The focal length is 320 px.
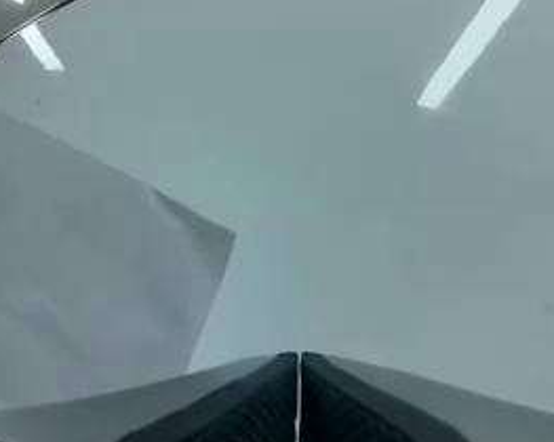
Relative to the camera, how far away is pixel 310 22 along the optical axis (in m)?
0.249

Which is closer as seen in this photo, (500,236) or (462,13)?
(500,236)

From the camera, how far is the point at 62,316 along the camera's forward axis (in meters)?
0.217

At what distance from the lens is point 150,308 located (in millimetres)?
197

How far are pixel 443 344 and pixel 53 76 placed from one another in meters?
0.525

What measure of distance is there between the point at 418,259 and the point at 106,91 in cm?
34.0

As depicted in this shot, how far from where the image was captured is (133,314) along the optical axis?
0.655ft

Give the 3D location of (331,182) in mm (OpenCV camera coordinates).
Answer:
(35, -25, 198)

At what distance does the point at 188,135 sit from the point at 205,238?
0.302 feet

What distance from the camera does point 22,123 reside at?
35.6 centimetres

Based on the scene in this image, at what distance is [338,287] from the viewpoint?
17.8 centimetres

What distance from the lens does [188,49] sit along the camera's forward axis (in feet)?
0.940

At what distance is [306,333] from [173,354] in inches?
3.34

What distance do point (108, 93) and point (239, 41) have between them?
6.06 inches

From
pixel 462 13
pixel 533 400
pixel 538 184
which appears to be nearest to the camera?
pixel 533 400

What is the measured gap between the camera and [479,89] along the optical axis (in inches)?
7.24

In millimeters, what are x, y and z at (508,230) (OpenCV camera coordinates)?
(131, 7, 155)

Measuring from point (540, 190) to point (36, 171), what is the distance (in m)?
0.437

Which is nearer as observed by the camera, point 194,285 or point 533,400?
point 533,400

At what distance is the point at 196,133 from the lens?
0.246 meters

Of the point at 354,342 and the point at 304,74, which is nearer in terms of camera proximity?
the point at 354,342

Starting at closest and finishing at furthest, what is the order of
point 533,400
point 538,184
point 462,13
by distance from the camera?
point 533,400, point 538,184, point 462,13

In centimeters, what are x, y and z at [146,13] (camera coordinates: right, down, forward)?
(-17.0, -26.0, 34.2)
